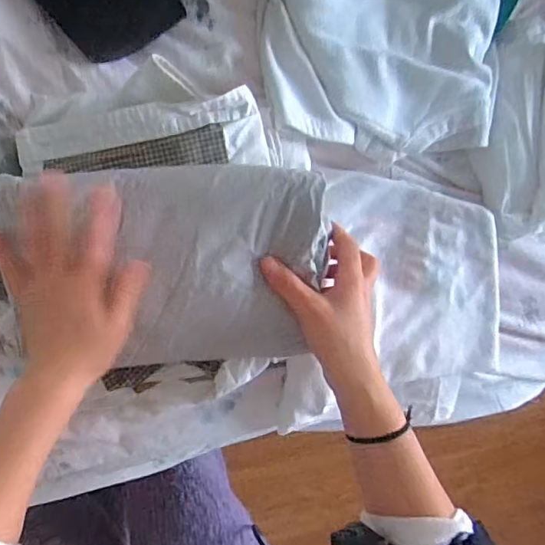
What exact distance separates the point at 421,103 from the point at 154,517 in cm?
55.6

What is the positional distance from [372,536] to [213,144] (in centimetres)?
31.1

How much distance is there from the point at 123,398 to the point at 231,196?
8.54 inches

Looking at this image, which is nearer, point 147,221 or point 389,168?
point 147,221

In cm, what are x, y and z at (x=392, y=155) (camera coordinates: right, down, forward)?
(12.1, -12.3, 52.2)

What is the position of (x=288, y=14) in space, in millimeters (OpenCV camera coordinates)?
(14, -244, 454)

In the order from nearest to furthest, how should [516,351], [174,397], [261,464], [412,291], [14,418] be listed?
[14,418] → [174,397] → [412,291] → [516,351] → [261,464]

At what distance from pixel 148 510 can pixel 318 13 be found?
1.946 ft

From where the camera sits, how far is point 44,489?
44.7 centimetres

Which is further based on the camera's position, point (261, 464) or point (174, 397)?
point (261, 464)

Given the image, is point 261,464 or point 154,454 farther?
point 261,464

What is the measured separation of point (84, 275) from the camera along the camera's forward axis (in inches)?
14.43

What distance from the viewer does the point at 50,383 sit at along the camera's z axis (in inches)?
13.77

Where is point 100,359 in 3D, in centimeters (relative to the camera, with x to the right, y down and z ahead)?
(-13.4, 6.6, 37.3)

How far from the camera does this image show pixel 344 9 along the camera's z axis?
1.538ft

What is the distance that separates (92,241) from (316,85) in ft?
0.84

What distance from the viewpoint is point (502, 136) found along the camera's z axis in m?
0.55

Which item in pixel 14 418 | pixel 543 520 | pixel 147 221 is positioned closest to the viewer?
pixel 14 418

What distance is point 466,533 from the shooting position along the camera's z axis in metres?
0.37

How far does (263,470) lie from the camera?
1.13 m

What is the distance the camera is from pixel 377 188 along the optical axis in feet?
1.72

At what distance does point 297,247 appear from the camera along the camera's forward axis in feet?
1.32

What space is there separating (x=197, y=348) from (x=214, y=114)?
0.20 metres
